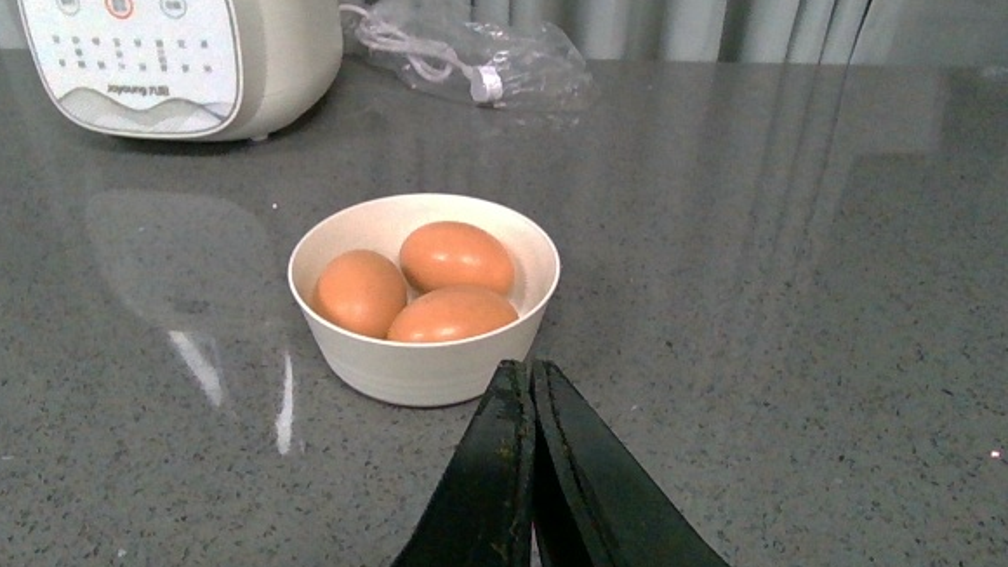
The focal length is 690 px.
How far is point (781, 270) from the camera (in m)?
0.38
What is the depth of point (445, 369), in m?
0.27
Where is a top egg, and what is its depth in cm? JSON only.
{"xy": [442, 254], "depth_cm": 32.5}
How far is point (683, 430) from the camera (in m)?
0.28
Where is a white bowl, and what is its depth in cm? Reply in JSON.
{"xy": [400, 373], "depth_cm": 26.9}
